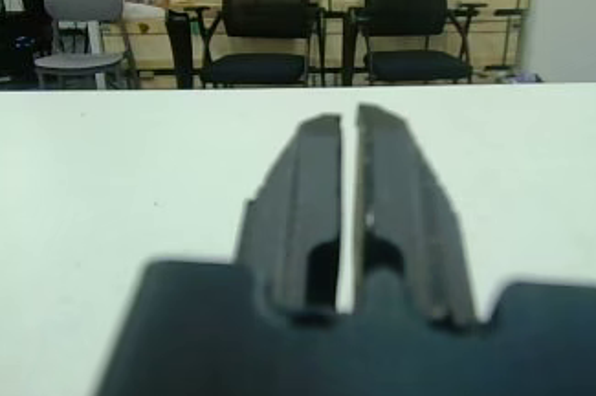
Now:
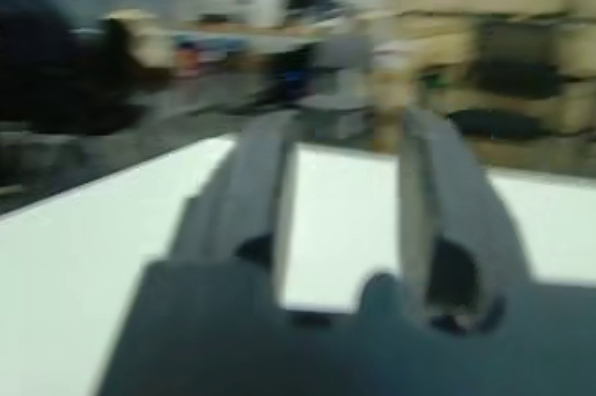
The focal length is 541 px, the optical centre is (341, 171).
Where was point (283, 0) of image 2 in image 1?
out of view
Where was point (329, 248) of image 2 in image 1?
[32, 185]
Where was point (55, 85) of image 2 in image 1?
out of view
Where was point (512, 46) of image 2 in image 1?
out of view
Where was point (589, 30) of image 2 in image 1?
out of view
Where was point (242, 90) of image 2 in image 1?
out of view
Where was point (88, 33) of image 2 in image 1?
out of view
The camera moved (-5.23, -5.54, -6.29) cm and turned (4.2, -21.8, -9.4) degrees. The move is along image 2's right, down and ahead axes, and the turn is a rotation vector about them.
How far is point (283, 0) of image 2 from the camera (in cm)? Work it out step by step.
Same point in image 1: out of view, so can't triangulate
Depth by eye ≈ 318.4 cm
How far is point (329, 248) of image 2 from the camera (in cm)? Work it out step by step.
Same point in image 1: (32, 185)
Lens distortion: small
Corrected for the turn = (32, 185) rotated by (-4.2, 21.8, 9.4) degrees = (263, 192)
Shift in x = 263 − 329 = -66 px
Pixels from centre = 263 − 341 = -78 px
Depth = (focal length × move right − pixels from centre × move ahead) ÷ shift = (541 × (-5.23) − (-78) × (-6.29)) ÷ (-66) = (-2829.43 − 490.62) ÷ (-66) = -3320.05 ÷ (-66) = 50.3 cm
